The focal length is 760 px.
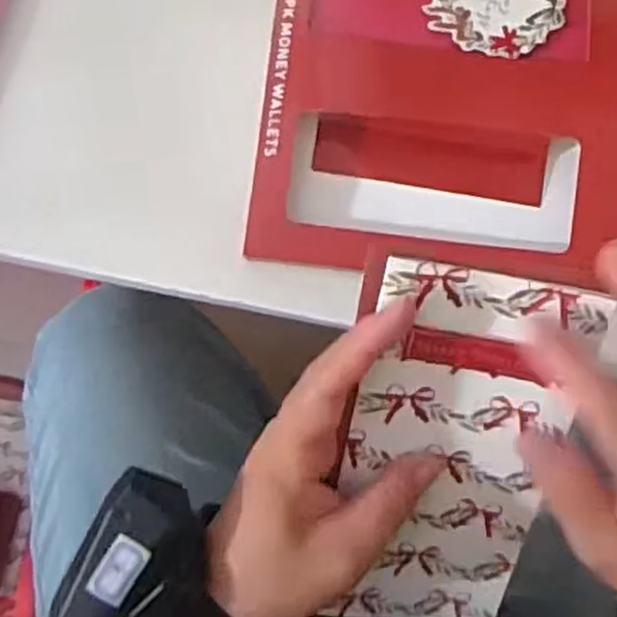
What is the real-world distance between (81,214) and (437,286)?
238 mm

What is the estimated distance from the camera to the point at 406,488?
30.1cm

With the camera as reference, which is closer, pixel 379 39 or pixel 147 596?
pixel 147 596

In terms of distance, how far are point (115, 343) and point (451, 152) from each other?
10.22 inches

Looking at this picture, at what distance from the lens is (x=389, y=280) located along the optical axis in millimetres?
277

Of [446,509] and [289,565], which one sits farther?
[446,509]

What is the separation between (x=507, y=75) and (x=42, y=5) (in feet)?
0.831

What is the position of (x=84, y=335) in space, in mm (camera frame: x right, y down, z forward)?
(-151, 19, 522)

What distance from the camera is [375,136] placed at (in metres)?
0.404

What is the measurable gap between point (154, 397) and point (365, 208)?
0.213 m

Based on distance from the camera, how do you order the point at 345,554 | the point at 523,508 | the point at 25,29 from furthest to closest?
the point at 25,29 → the point at 523,508 → the point at 345,554

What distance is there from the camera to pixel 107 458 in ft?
1.693

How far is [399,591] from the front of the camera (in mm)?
341

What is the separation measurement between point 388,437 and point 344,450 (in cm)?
1.9

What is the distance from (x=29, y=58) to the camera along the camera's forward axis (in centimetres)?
42.4

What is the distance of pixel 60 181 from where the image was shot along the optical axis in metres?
0.430

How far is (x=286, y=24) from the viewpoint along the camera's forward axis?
1.326 feet

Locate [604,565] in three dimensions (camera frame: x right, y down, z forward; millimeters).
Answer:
(113, 98, 281)

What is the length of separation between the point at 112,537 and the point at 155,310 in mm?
248

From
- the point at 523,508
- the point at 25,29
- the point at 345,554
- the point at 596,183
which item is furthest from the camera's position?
the point at 25,29

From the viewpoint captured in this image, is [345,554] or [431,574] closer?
[345,554]

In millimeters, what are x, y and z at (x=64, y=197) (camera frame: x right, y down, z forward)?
(-135, -61, 431)

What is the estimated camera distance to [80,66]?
1.423ft
